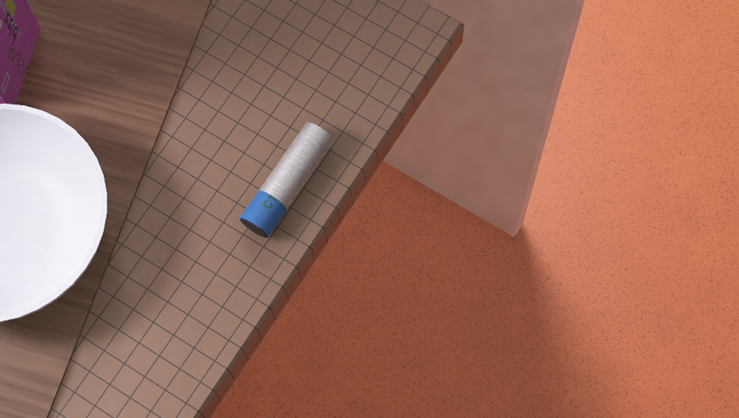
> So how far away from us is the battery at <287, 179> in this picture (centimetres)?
Close to 71.5 cm.
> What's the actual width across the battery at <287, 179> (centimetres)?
Looks like 1.8 cm.
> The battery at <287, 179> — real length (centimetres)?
That's around 6.7 cm.
